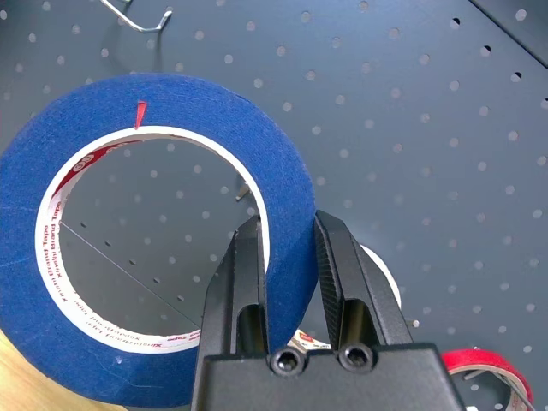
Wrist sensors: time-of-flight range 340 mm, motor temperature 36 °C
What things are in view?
A roll of blue tape, a black gripper, a grey pegboard with metal hooks, part of a red roll and a bit of wooden surface are in view.
the depth at the spot at pixel (462, 151)? Answer in a sentence.
The depth of the spot at pixel (462, 151) is 21.1 centimetres.
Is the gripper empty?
No, it is gripping a roll of blue tape.
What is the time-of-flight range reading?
The time-of-flight range reading is 340 mm.
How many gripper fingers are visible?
Two fingers.
How far from the camera would you say the point at (142, 29) is? Answer in a sentence.
From where the picture was taken, the point at (142, 29) is about 22.9 centimetres away.
